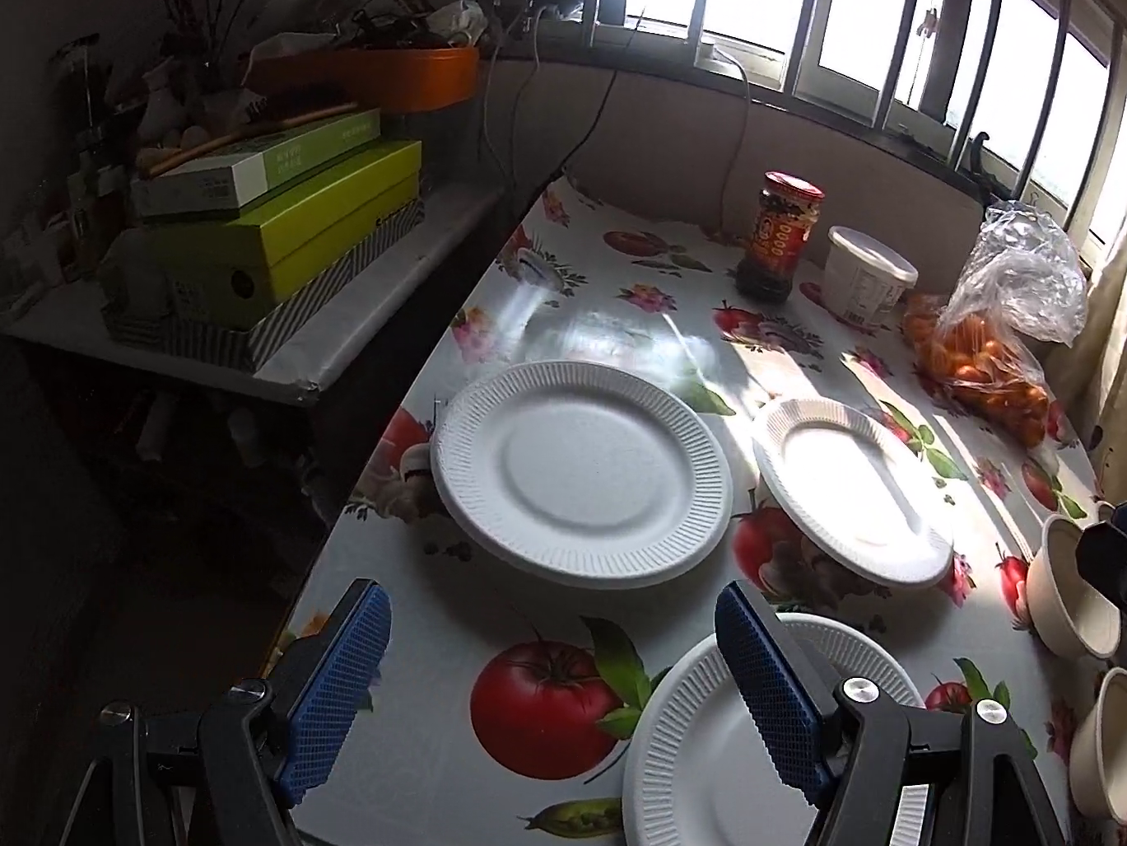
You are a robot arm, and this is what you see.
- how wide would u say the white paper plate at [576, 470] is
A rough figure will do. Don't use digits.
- eighteen centimetres
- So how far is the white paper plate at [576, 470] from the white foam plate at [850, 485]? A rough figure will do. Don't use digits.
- twenty centimetres
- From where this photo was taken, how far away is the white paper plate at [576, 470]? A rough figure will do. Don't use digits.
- thirty centimetres
